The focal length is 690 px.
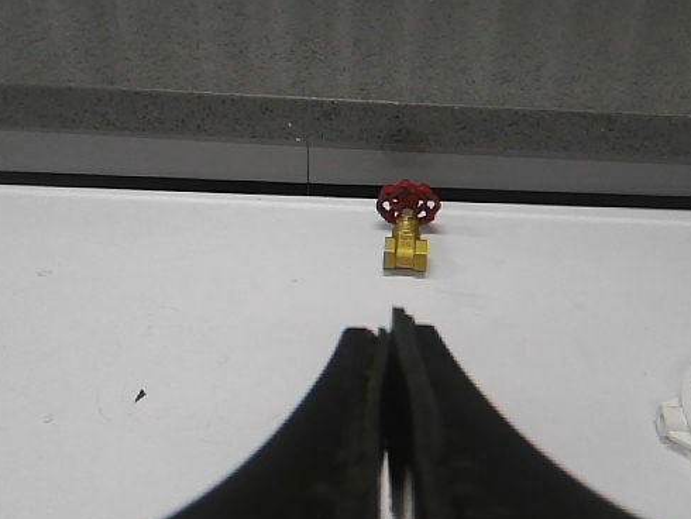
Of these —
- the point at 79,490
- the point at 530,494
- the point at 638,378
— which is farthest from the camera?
the point at 638,378

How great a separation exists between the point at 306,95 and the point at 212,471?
30.0 centimetres

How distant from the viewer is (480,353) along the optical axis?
1.542 ft

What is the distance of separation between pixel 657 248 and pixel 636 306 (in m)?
0.081

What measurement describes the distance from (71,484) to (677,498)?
33.0 centimetres

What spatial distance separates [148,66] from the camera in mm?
595

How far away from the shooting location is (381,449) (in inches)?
3.59

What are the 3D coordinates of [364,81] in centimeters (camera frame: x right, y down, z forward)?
(1.6, -15.2, 58.2)

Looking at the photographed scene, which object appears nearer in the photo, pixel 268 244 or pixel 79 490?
pixel 79 490

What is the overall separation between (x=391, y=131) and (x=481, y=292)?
0.154m

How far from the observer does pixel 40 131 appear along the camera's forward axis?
1.948 ft

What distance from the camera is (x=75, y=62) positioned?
23.63 inches

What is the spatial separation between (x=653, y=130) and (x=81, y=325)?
459mm

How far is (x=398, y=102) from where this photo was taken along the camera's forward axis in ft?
1.810

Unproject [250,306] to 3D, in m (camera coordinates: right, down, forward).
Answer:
(-0.068, 0.034, 0.505)

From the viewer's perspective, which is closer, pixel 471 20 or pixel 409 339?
pixel 409 339

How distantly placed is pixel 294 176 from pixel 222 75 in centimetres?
10.6

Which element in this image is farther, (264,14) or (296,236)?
(264,14)

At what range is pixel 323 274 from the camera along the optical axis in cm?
53.3

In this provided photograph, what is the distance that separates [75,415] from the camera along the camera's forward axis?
1.410 feet

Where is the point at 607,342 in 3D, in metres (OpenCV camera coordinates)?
(0.182, 0.057, 0.477)

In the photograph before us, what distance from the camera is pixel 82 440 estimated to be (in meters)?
0.415

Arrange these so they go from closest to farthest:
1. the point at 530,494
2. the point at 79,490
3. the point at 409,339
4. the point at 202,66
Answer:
the point at 530,494, the point at 409,339, the point at 79,490, the point at 202,66
